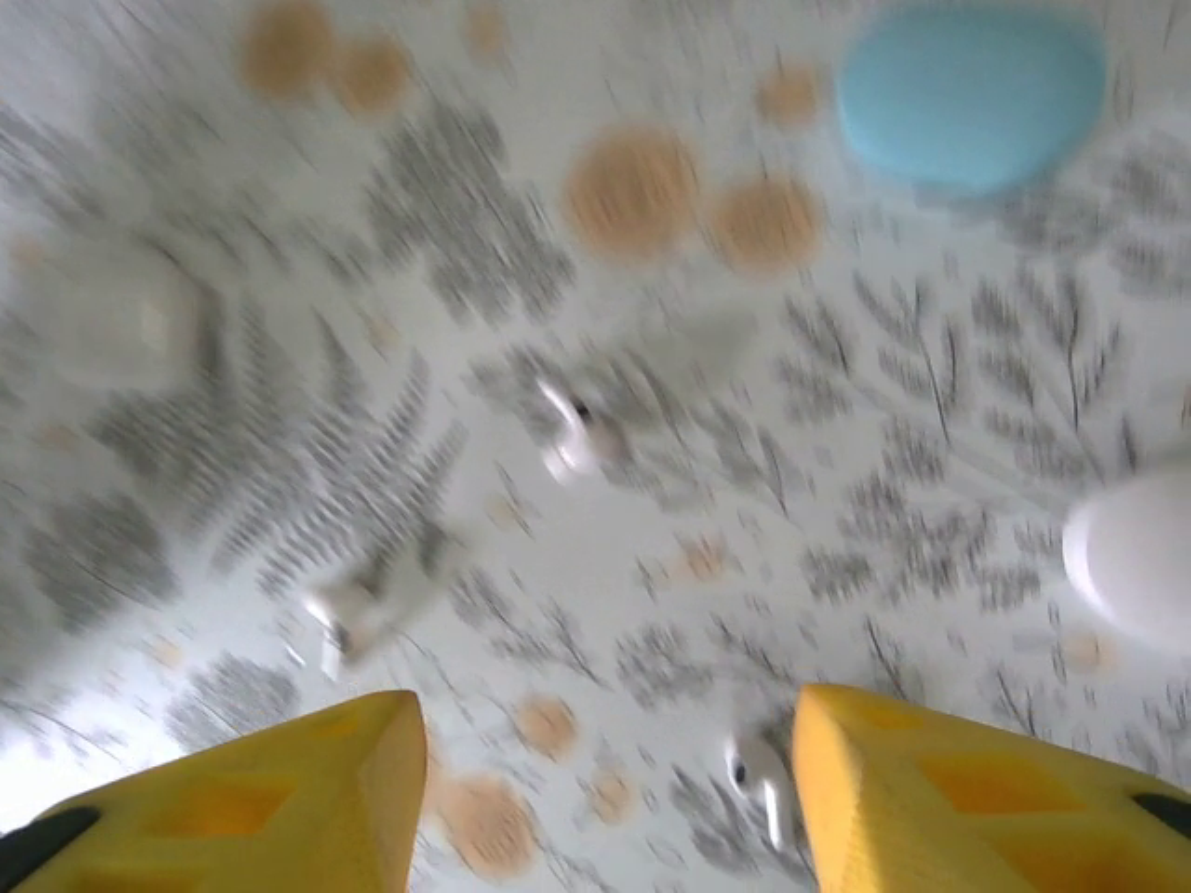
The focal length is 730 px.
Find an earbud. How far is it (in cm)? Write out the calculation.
Pixel: (758, 776)
Edges: (733, 738), (792, 824)
Span in pixels = √((792 - 733)² + (824 - 738)²) = 104 px
True span ≈ 2.7 cm
Distance from the camera = focal length · true span / span in pixels = 730 · 2.7 / 104 = 19.0 cm
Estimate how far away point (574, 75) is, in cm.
22.8
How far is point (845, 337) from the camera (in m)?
0.200
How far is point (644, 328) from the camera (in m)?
0.217
